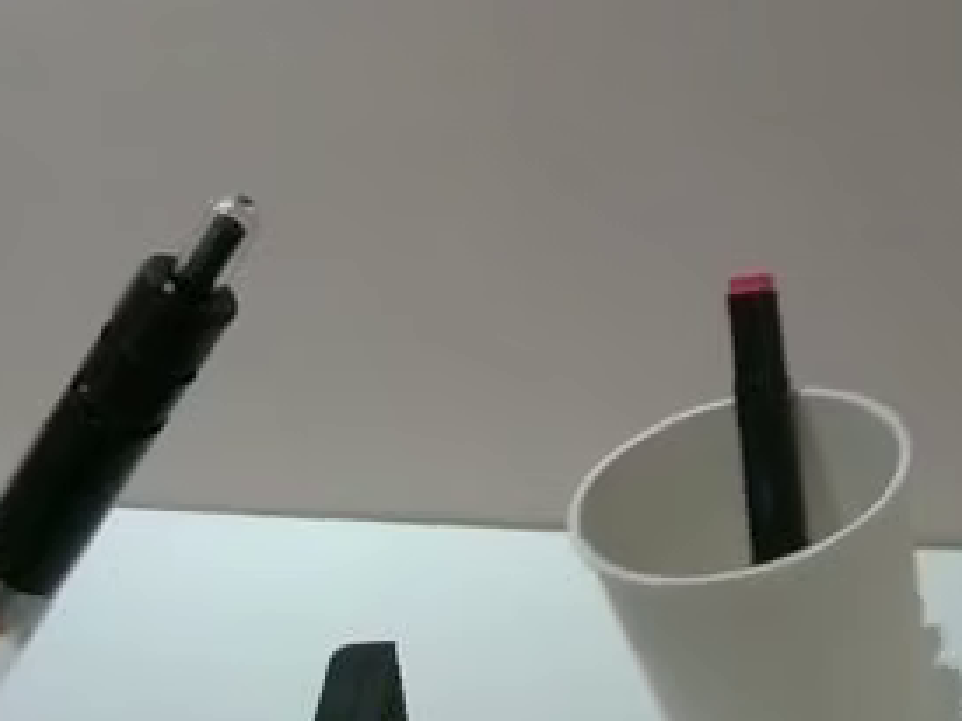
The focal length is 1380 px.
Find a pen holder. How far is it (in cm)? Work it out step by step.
Pixel: (788, 670)
Edges: (658, 704), (913, 581)
Apparent span = √((913 - 658)² + (704 - 581)²) = 283 px
Physical span ≈ 6.9 cm
Depth = focal length · physical span / apparent span = 1380 · 6.9 / 283 = 33.6 cm
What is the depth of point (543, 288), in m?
0.520
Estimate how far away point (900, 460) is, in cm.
32.6
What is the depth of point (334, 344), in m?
0.587
